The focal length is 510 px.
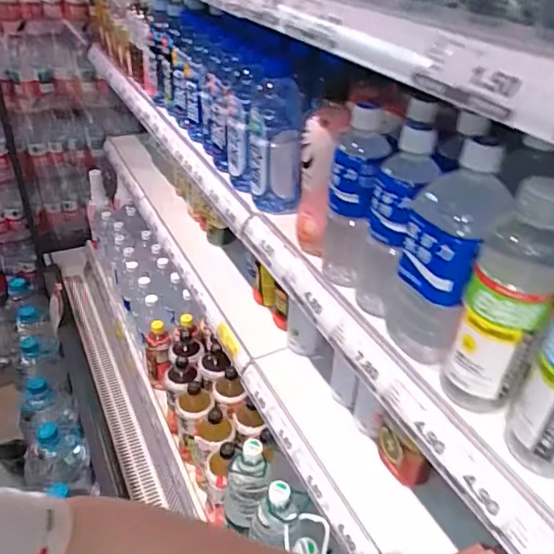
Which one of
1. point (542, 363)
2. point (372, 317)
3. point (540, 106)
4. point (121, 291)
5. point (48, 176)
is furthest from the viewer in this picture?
point (48, 176)

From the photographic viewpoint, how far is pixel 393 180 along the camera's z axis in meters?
0.48

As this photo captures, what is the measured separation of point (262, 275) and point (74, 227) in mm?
1118

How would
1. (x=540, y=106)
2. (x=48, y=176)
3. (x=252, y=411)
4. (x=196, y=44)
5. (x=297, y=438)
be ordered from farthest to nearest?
(x=48, y=176)
(x=252, y=411)
(x=196, y=44)
(x=297, y=438)
(x=540, y=106)

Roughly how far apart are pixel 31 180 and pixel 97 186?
21.7 centimetres

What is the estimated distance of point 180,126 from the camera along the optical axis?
100.9 cm

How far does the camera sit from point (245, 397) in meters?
1.11

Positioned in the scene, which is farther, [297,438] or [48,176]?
[48,176]

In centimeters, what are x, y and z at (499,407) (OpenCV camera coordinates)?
(19.8, 11.6, 45.3)

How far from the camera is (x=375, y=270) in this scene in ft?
1.83

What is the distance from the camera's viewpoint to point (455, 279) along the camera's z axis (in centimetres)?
43.7

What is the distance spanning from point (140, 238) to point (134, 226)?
0.371 ft

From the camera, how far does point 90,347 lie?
5.485 ft

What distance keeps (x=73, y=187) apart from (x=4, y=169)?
21.7 centimetres

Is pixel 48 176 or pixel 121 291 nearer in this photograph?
pixel 121 291

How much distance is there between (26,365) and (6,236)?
452mm

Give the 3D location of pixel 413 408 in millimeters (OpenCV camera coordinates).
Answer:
(128, 123, 475)

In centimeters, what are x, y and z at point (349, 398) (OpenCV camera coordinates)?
(11.8, 19.8, 83.0)

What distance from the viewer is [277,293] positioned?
93.0 cm

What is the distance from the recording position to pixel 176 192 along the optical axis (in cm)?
137.9

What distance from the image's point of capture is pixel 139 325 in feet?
4.55

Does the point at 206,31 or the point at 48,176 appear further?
the point at 48,176

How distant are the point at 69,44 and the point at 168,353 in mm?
1022
